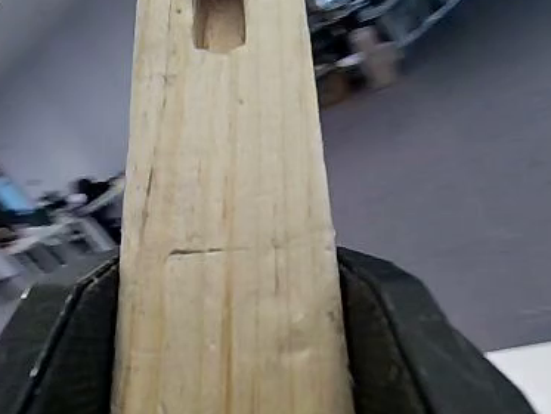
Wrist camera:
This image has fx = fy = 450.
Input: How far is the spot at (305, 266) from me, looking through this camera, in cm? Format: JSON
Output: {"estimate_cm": 8.0}
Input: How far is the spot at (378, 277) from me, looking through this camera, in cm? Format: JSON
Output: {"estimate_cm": 7.5}
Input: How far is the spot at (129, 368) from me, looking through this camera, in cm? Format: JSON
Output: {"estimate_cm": 7.2}
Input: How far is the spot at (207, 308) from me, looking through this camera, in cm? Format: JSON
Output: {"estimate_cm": 7.7}
